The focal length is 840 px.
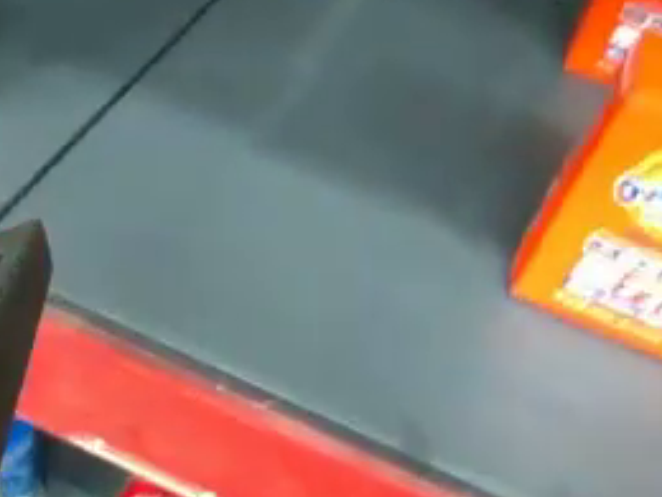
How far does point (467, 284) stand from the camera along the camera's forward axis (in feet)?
1.035

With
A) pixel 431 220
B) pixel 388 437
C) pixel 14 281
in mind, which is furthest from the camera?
pixel 431 220

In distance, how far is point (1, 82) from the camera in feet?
1.135

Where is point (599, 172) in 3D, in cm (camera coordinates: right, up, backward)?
(8.5, 2.4, -26.5)

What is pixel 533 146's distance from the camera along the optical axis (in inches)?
14.70

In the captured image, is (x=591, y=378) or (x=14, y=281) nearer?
(x=14, y=281)

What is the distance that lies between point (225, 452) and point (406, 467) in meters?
0.059

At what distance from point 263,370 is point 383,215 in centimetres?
9.0

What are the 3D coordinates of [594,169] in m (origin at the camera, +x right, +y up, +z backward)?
(0.083, 0.025, -0.265)

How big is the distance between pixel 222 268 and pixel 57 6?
17.3 cm

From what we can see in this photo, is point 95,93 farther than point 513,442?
Yes

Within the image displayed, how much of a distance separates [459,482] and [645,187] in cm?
10.9

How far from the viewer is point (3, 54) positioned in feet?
1.175

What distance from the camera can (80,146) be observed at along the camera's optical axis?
1.076ft

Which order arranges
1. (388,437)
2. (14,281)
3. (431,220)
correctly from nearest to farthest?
(14,281)
(388,437)
(431,220)

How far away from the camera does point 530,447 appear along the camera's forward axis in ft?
0.899

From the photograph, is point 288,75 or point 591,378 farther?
point 288,75

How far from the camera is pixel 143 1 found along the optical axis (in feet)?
1.312

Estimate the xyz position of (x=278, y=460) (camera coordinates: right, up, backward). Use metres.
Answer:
(-0.017, -0.068, -0.267)

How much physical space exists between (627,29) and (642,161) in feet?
0.486

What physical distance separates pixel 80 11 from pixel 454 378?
0.797 ft

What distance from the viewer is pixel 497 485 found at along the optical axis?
262mm

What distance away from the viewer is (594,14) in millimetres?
382
